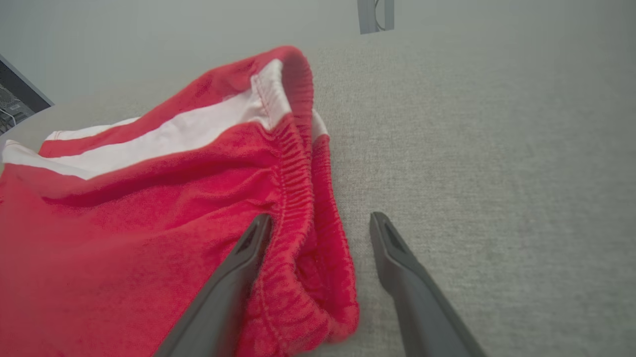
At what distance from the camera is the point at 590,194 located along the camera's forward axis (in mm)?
92

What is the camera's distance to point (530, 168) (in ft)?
0.344

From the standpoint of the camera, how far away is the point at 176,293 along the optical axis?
0.098 metres

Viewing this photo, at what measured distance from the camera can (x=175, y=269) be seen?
101mm

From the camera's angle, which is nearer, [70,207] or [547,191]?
[547,191]

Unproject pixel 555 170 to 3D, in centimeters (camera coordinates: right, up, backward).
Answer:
(10.0, 0.3, -10.2)

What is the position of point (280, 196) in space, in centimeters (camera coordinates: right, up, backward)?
(-1.6, -0.8, -10.6)

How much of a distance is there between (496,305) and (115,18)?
31.43 inches

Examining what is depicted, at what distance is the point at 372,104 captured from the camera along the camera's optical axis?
6.26 inches

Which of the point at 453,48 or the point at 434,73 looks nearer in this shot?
the point at 434,73

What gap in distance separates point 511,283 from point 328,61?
0.204 meters

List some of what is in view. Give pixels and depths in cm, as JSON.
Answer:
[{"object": "elastic waistband", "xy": [297, 198], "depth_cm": 9.9}]

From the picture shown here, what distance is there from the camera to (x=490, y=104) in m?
0.137

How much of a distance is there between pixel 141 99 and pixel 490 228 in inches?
13.13

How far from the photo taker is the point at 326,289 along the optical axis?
9.2 centimetres

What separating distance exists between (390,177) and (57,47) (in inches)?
36.04

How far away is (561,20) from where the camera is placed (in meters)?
0.188

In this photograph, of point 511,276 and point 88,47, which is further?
point 88,47
